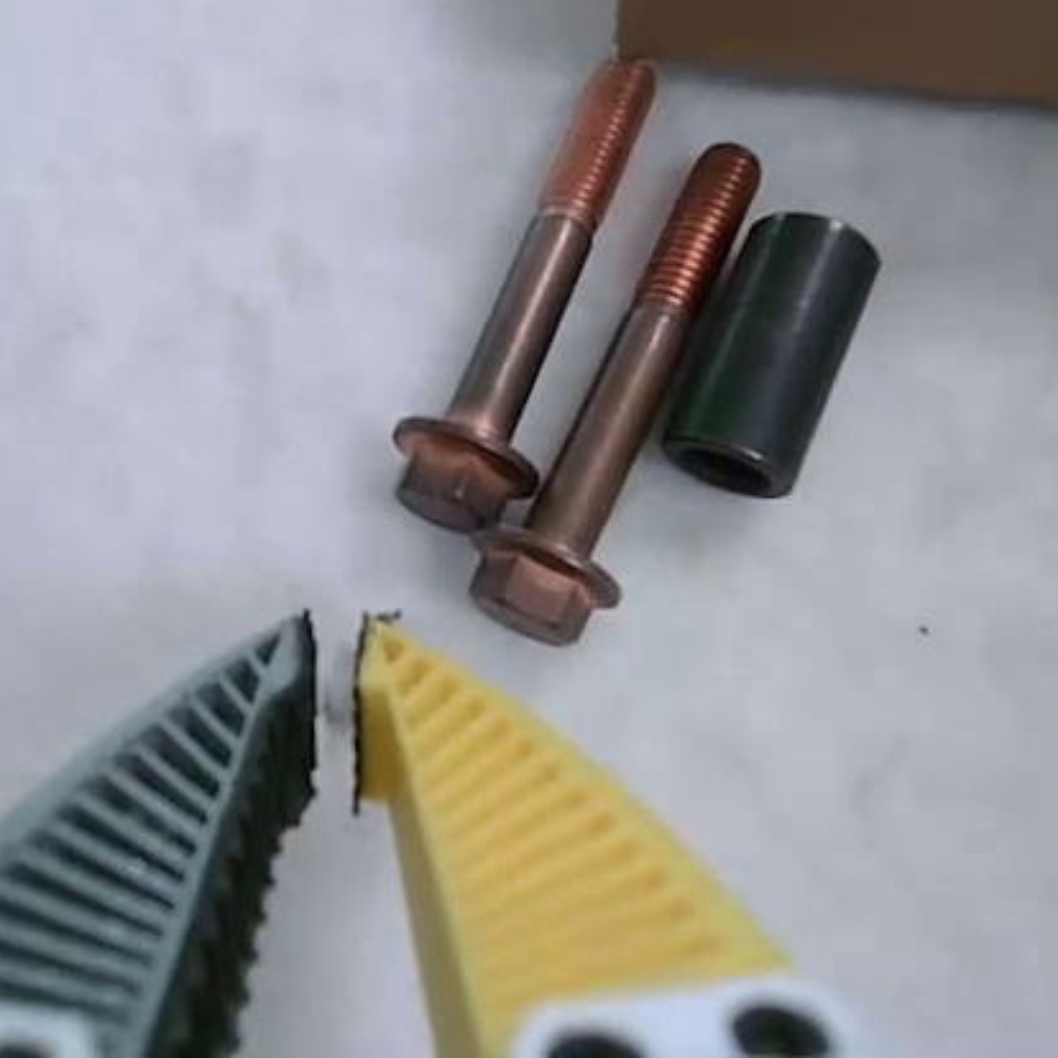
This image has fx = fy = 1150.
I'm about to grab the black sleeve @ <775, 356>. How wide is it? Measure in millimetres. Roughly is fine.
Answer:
The black sleeve @ <775, 356>: about 19 millimetres.
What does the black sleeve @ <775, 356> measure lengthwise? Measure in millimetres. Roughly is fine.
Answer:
I'd say 37 millimetres.
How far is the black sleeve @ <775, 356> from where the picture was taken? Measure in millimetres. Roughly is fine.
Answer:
Around 145 millimetres.
